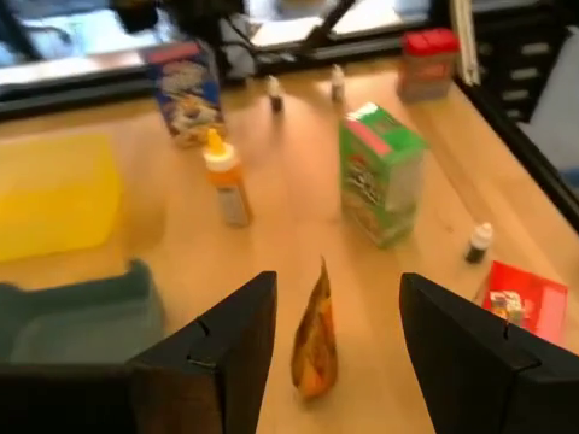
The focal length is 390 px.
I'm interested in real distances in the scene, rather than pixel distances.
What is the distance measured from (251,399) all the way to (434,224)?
1.218ft

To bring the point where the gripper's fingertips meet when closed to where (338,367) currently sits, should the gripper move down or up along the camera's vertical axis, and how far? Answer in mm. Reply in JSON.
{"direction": "down", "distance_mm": 106}

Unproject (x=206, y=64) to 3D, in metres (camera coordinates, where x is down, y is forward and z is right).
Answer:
(-0.178, 0.459, -0.096)

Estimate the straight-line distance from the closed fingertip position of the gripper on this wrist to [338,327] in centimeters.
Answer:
25.4

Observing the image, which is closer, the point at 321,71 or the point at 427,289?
the point at 427,289

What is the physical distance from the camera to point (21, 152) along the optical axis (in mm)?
467

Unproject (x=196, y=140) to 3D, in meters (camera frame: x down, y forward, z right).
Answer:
(-0.102, 0.524, -0.124)

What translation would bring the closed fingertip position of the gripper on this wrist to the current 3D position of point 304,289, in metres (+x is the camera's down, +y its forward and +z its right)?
(0.050, 0.266, 0.001)

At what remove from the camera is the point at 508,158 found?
18.23 inches

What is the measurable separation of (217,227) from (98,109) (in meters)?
0.328

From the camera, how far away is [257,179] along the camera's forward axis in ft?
1.568

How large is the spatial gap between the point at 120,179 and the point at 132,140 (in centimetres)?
7.7

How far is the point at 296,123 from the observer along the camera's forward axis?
1.776 ft

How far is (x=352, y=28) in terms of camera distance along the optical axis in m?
0.668

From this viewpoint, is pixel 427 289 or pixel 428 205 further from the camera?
pixel 428 205

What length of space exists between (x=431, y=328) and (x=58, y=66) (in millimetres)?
789

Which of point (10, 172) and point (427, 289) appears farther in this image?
point (10, 172)

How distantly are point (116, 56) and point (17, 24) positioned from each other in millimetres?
1617

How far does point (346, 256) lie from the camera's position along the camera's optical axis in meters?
0.395

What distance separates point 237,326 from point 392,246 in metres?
0.346

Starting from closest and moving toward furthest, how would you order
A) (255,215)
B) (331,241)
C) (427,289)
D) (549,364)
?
1. (549,364)
2. (427,289)
3. (331,241)
4. (255,215)

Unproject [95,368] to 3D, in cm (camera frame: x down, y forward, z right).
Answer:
(1.4, 3.6, -1.8)

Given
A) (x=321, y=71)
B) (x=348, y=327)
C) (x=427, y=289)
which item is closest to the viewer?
(x=427, y=289)

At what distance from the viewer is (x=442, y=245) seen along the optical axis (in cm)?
39.3

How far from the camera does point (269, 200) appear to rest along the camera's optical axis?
454mm

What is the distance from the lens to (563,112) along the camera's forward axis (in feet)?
5.603

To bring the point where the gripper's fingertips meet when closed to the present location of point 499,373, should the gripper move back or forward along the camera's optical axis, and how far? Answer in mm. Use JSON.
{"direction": "back", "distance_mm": 49}
